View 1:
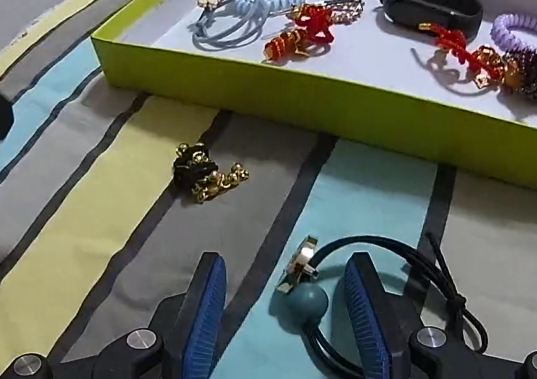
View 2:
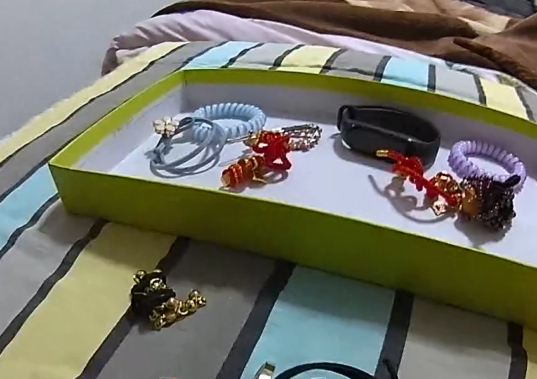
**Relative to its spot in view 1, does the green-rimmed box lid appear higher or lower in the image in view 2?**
Lower

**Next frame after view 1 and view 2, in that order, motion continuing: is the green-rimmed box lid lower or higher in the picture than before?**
Lower

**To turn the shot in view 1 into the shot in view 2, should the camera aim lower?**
No

